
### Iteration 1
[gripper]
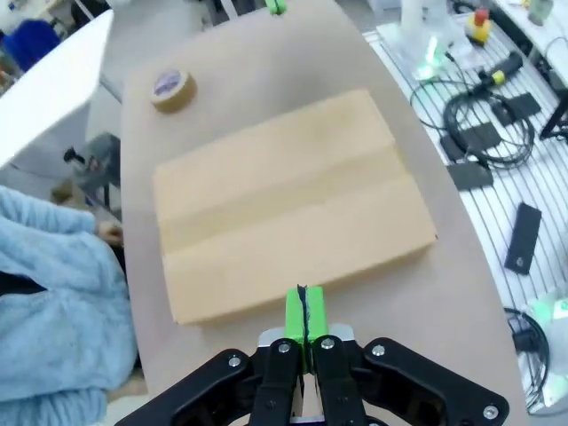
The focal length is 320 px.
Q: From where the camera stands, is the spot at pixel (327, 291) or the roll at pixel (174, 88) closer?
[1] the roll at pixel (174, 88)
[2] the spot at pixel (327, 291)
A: 2
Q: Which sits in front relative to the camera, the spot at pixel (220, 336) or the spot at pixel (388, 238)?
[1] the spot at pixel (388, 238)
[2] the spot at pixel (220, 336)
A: 1

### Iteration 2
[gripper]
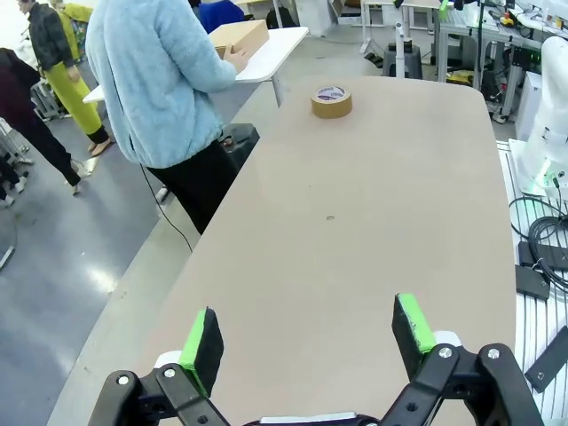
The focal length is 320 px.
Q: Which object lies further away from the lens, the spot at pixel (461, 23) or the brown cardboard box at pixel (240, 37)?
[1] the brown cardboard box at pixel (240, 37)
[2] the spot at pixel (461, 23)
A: 2
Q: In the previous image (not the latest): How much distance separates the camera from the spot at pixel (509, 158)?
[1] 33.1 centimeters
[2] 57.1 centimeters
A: 2
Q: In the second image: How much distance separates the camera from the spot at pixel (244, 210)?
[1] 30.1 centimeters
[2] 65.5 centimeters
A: 2
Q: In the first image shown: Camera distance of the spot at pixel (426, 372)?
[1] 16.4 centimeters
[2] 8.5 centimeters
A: 2
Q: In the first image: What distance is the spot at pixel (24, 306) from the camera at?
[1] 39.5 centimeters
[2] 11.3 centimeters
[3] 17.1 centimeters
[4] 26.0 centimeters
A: 1
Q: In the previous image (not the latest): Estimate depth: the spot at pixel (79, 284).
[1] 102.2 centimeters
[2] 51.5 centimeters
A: 2
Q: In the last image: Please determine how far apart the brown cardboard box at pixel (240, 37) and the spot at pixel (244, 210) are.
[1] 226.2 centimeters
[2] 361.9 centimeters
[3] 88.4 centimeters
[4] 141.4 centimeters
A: 3
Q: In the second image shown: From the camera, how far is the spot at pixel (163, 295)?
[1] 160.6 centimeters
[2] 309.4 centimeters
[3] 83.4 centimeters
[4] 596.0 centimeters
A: 1
